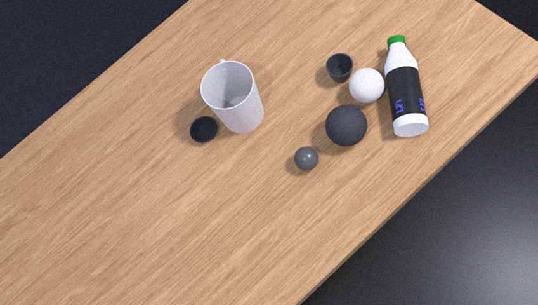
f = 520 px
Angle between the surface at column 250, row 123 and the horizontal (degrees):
86
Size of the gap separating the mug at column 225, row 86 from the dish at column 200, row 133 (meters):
0.010
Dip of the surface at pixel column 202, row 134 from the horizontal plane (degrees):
0
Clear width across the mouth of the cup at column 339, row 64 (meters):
0.042
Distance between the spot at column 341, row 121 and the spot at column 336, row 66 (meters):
0.144
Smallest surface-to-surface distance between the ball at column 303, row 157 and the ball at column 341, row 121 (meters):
0.029
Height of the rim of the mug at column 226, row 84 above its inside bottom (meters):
0.103
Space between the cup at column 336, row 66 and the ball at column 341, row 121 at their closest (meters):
0.055
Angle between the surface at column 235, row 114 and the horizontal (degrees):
87
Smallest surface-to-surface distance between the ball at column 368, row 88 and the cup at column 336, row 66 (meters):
0.007
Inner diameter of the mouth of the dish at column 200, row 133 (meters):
0.044
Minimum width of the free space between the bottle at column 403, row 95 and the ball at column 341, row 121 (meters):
0.040
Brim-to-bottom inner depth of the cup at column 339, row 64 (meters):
0.032
